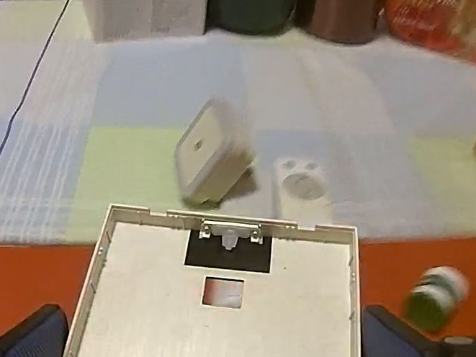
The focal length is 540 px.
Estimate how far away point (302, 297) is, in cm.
16.1
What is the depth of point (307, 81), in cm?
56.9
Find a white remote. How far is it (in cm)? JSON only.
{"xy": [302, 190], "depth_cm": 40.5}
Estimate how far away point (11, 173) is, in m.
0.411
